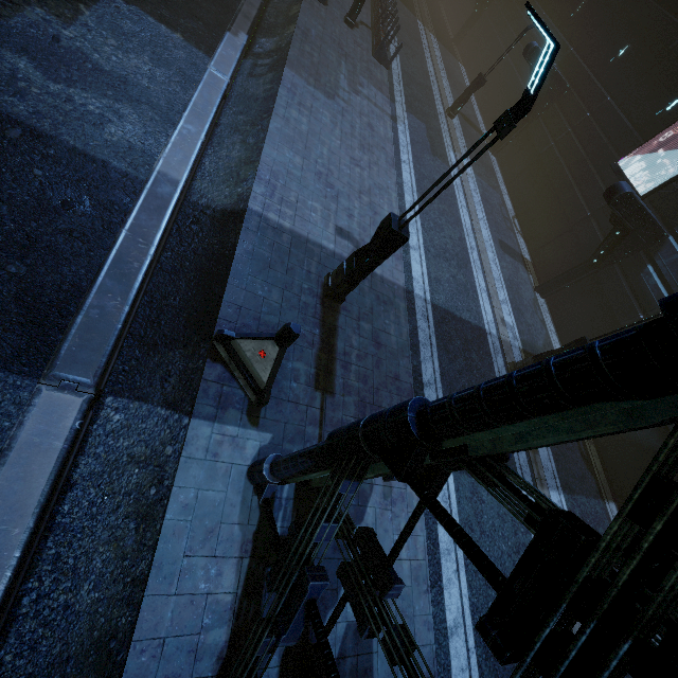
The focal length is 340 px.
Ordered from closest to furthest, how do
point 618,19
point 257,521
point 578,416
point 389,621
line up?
point 578,416, point 389,621, point 257,521, point 618,19

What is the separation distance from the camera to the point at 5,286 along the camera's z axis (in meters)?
5.60

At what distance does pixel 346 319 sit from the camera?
325 inches

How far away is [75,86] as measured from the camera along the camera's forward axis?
7.95 m

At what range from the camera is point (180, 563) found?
4.52 meters

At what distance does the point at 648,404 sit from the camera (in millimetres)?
2238

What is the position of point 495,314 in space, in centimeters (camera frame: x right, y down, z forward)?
(598, -95, 1297)

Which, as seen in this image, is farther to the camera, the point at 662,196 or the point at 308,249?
the point at 662,196

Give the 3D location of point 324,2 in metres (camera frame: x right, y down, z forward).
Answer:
(-0.69, -16.23, 16.36)

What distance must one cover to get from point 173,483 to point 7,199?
236 inches

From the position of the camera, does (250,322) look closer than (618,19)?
Yes

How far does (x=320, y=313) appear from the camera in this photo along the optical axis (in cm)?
785

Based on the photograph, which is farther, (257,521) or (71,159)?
(71,159)

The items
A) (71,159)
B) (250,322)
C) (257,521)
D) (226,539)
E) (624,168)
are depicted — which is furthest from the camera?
(624,168)

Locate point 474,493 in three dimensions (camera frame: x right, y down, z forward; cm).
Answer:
(328, 375, 824)

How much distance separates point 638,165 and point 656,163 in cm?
67

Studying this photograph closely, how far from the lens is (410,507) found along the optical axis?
7000 mm

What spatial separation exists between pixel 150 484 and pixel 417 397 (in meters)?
4.40

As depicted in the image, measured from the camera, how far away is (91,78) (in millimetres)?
8297

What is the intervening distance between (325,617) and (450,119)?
24.5 m

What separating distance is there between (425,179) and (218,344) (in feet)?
41.0

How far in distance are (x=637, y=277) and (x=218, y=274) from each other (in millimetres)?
16002

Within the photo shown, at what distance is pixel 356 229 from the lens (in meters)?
10.1
